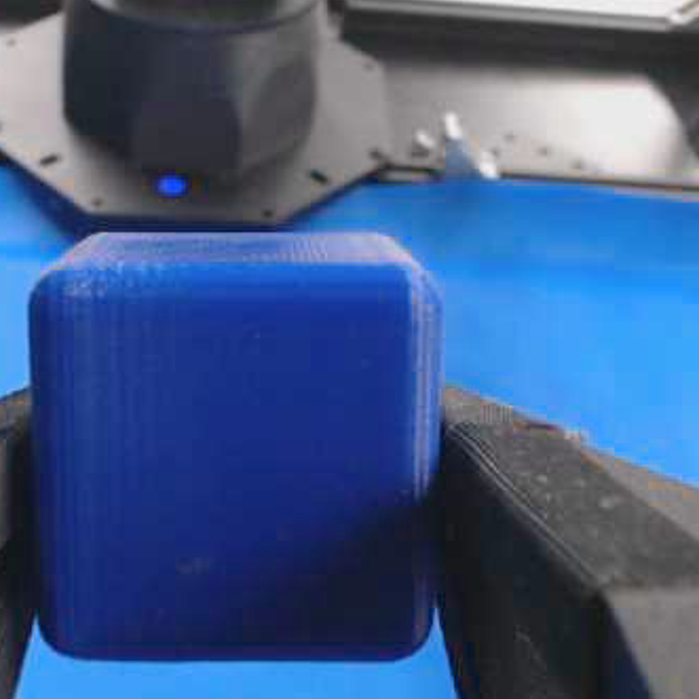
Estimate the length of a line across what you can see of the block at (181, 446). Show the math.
Real size ~ 4.2 cm
Edges: (30, 446), (440, 446)
Apparent size = 440 - 30 = 410 px
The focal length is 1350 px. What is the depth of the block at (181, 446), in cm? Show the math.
Distance = focal length * real size / apparent size = 1350 * 4.2 / 410 = 13.8 cm
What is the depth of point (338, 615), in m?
0.139
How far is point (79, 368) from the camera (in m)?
0.135
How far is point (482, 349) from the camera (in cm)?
58.8
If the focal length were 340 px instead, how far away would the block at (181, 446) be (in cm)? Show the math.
Distance = focal length * real size / apparent size = 340 * 4.2 / 410 = 3.5 cm
